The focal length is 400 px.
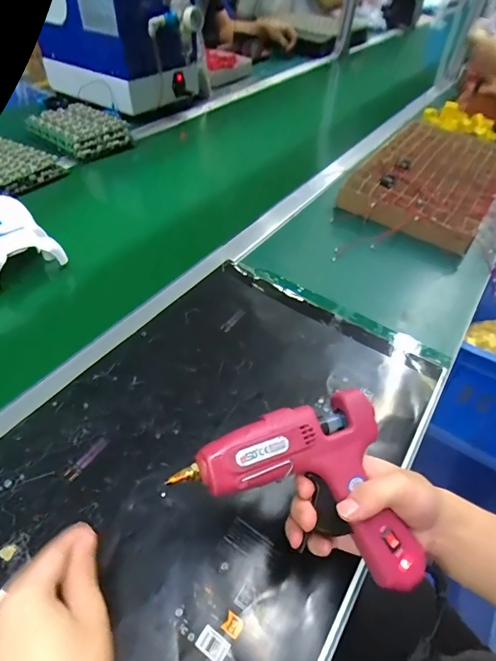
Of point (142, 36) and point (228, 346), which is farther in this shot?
point (142, 36)

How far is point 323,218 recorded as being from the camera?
76.4cm

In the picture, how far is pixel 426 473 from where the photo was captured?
1.021 metres

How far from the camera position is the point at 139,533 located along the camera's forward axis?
0.364 meters

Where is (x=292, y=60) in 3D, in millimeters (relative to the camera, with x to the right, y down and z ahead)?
(172, -1051, 1567)

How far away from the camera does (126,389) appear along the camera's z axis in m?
0.469

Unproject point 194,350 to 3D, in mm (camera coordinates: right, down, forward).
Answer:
(-69, 26, 520)

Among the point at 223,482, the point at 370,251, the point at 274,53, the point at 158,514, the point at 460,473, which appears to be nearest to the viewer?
the point at 223,482

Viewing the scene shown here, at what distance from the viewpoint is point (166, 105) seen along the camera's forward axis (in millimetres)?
1088

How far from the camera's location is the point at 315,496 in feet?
1.008

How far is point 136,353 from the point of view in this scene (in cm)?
50.2

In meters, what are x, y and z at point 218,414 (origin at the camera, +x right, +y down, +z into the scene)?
(-0.033, 0.095, 0.455)

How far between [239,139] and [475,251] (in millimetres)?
1165

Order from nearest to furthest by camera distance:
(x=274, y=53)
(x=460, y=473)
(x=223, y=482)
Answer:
1. (x=223, y=482)
2. (x=460, y=473)
3. (x=274, y=53)

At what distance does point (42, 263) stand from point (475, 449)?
98.1 centimetres

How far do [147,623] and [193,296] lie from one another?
1.255ft

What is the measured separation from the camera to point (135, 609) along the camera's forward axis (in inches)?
12.79

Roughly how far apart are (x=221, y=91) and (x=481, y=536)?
133.8 centimetres

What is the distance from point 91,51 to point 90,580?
42.53 inches

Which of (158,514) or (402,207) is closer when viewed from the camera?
(158,514)

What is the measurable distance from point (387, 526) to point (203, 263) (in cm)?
46.5

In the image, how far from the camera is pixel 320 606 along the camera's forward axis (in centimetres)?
33.7

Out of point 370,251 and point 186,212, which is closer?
point 370,251
